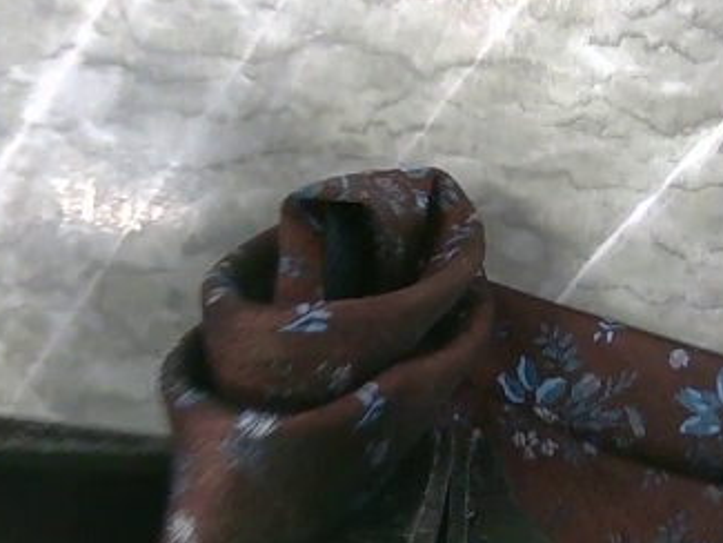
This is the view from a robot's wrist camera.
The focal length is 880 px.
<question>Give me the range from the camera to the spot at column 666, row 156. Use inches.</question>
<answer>I'd estimate 5.8 in.</answer>
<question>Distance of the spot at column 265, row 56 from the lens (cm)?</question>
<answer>Estimated at 16.9 cm.</answer>
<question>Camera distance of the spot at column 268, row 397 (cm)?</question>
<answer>The spot at column 268, row 397 sits about 9.8 cm away.</answer>
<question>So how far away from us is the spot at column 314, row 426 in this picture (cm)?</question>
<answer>I'd estimate 9.5 cm.</answer>
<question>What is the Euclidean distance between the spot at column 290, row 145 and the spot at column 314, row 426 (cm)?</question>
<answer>About 8.5 cm apart.</answer>
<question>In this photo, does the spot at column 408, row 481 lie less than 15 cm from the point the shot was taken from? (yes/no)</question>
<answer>Yes.</answer>
